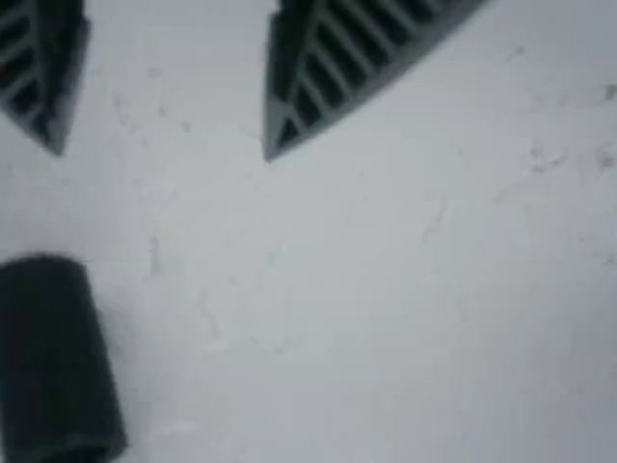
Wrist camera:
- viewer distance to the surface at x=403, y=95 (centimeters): 16.7
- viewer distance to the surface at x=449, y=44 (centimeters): 16.1
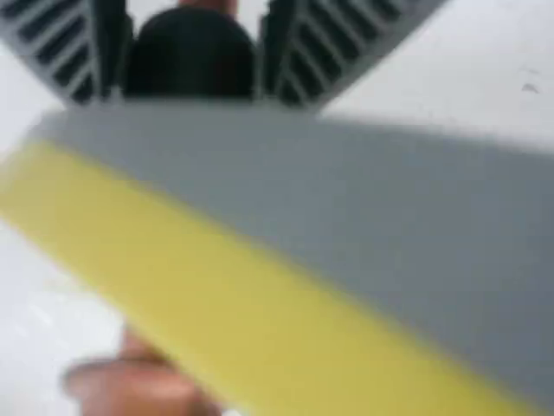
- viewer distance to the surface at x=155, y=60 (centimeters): 7.9
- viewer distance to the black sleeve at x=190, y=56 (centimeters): 7.8
